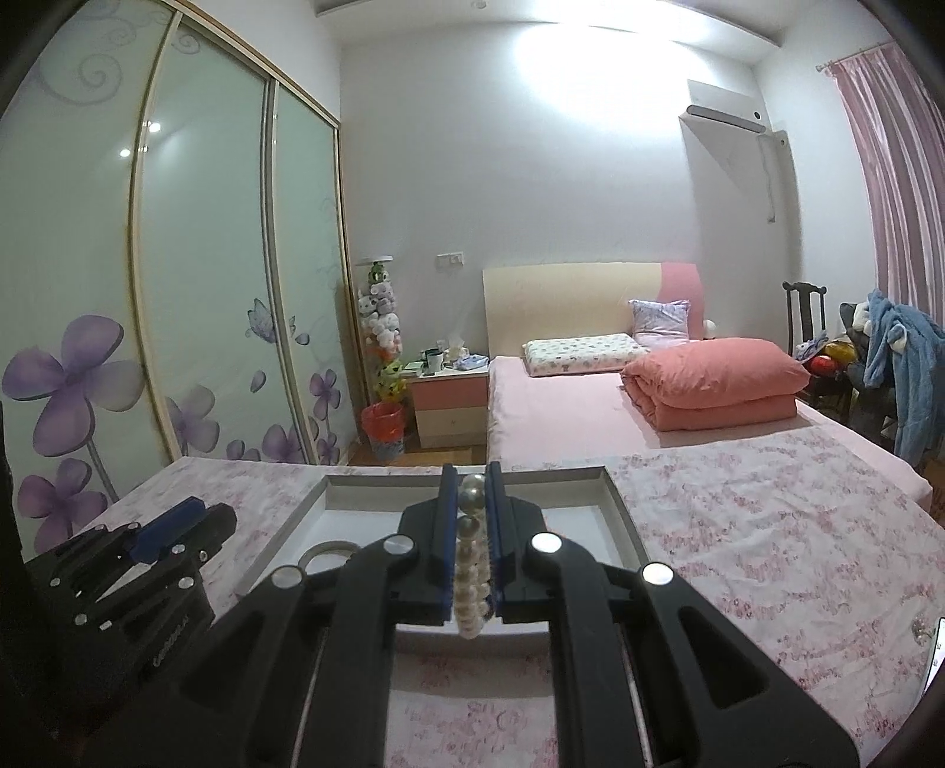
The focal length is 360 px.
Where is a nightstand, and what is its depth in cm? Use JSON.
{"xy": [450, 401], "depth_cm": 212.4}
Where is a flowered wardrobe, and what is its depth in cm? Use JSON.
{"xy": [175, 313], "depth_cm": 87.5}
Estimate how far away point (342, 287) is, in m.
2.211
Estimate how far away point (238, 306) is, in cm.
123.2
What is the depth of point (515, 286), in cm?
220.6
